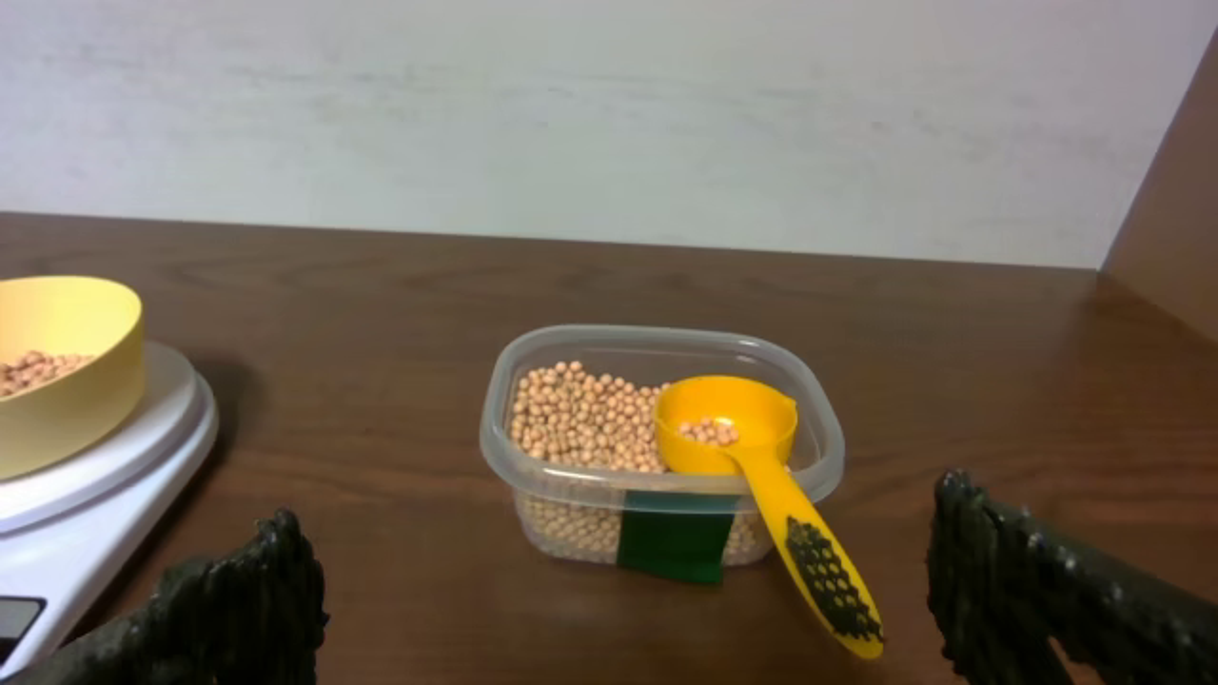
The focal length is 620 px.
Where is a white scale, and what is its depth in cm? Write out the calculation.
Position in the image: (82, 507)
Edges: (35, 472), (132, 549)
Size in pixels = sqrt((132 - 35)^2 + (549 - 472)^2) = 124 px
Physical size: about 5.3 cm
Depth = focal length * physical size / size in pixels = 620 * 5.3 / 124 = 26.5 cm
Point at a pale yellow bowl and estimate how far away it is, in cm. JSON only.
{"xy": [69, 314], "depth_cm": 31.9}
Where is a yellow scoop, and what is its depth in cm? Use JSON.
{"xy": [733, 400], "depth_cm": 30.7}
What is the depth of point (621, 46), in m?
0.531
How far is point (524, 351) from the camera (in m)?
0.313
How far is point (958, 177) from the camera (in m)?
0.597
